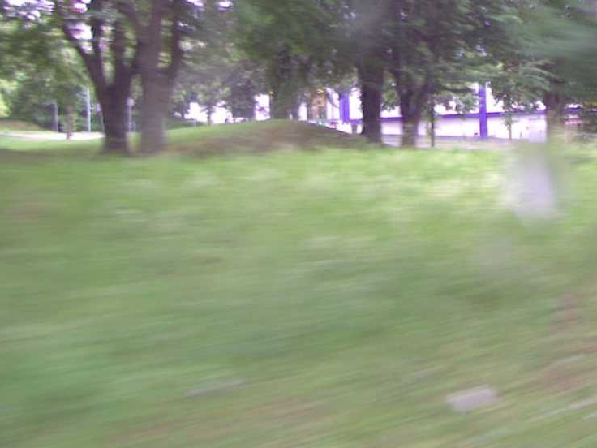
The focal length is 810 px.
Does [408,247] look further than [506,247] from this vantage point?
Yes

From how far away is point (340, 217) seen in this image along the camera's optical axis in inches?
351

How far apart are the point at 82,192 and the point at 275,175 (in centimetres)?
274

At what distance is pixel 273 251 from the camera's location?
7.47 m

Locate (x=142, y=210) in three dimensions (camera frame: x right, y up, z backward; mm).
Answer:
(-1699, 161, -9451)

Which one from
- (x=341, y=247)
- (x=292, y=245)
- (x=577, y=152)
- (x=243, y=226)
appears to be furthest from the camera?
(x=243, y=226)

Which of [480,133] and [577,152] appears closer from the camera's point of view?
[577,152]

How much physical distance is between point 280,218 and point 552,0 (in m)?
4.38

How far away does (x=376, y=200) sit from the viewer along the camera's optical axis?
32.8ft

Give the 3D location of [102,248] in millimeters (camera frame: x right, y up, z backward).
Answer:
(-1695, -191, -7596)

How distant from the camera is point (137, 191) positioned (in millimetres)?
9918

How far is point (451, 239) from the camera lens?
695 centimetres

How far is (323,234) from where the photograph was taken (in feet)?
24.0

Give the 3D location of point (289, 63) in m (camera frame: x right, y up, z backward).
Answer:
(-0.43, 8.42, -44.03)

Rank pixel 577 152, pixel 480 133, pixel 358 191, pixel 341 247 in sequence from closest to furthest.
pixel 577 152, pixel 341 247, pixel 358 191, pixel 480 133

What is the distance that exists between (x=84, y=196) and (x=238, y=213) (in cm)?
165

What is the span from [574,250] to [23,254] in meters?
4.75

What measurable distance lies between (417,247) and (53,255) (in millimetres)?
3150

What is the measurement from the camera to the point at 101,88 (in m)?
26.1

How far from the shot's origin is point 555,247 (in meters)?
7.12

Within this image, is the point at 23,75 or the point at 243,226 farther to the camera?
the point at 23,75

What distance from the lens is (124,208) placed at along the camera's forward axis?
9.54 meters

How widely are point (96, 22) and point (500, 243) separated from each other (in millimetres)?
21790
